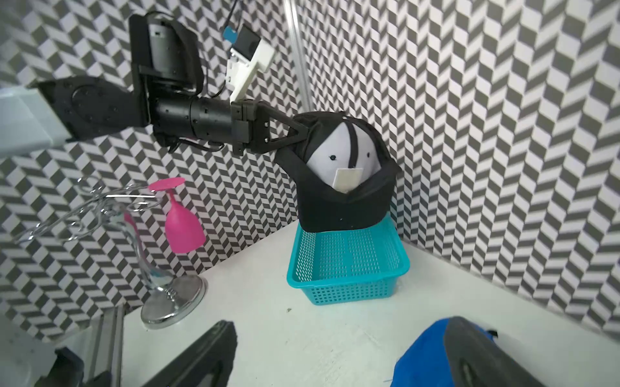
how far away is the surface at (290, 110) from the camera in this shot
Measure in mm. Around 769 mm.
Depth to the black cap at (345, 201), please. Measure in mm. Around 381 mm.
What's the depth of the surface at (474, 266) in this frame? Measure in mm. Around 516 mm.
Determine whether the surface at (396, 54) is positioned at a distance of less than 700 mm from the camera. Yes.
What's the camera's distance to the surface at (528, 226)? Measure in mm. Around 404 mm.
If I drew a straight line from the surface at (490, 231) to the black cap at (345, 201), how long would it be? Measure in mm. Around 333 mm.
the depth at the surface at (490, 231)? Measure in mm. Around 460 mm.
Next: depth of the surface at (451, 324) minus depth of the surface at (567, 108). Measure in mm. Around -223 mm.
